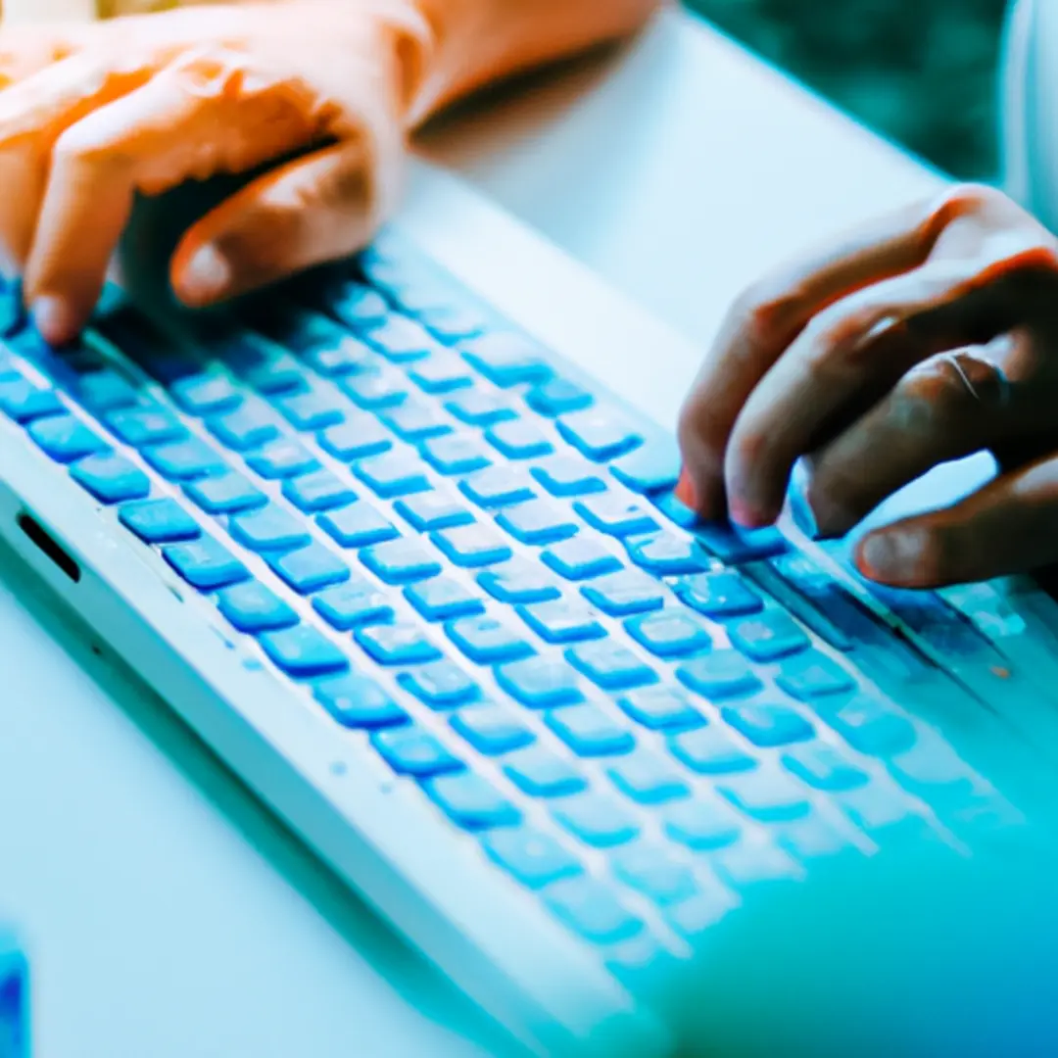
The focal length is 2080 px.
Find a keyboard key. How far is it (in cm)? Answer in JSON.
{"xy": [530, 856], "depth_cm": 32.4}
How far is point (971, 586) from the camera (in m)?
0.395
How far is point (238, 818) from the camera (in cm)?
35.2
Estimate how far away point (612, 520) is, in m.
0.399
